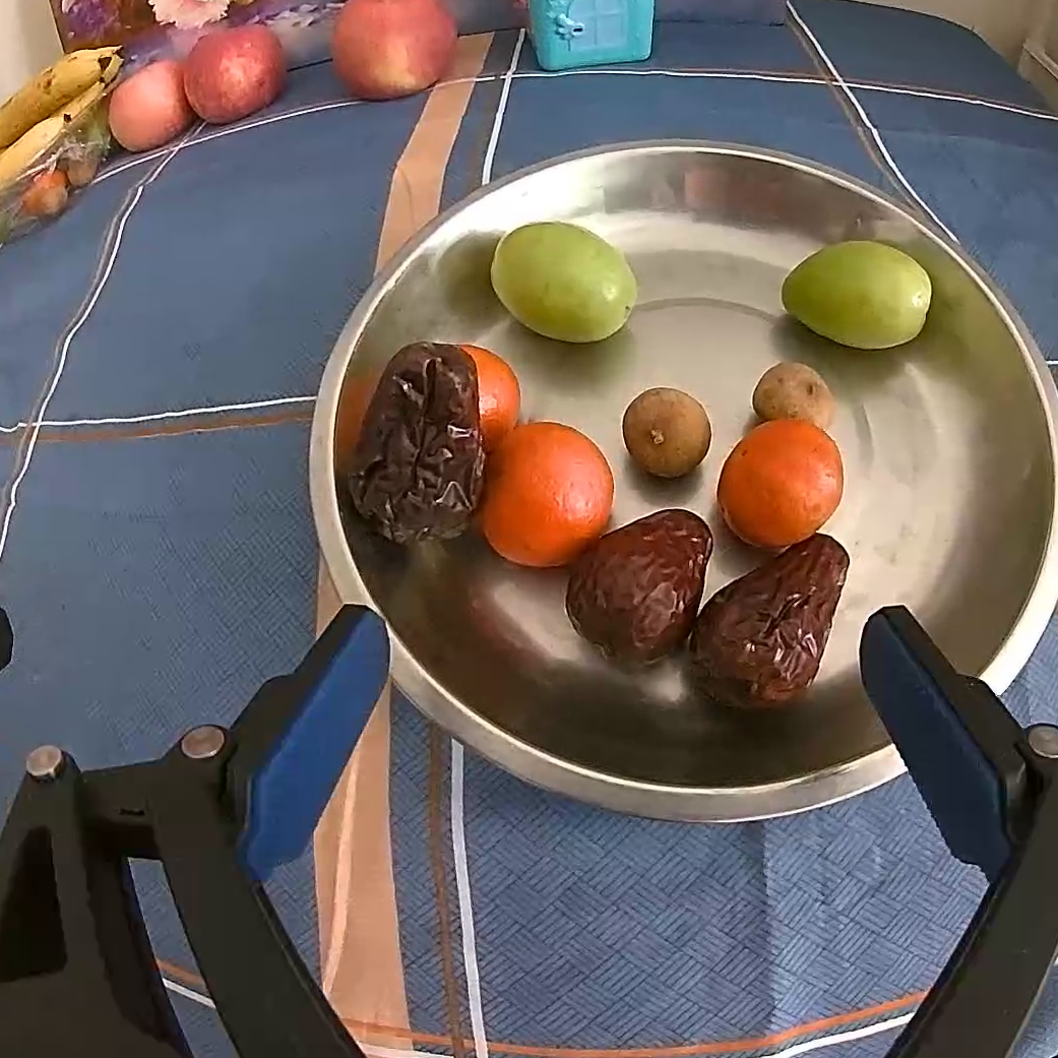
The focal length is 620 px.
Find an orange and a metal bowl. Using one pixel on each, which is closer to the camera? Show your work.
Orange: pixel (547, 505), depth ≈ 15.5 cm
Metal bowl: pixel (953, 519), depth ≈ 17.7 cm
Depths: 15.5 < 17.7
Closer to the camera: orange
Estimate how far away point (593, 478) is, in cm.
15.9
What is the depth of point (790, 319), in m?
0.222
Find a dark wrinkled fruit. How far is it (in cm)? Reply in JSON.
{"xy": [761, 633], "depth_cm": 13.7}
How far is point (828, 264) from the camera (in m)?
0.200
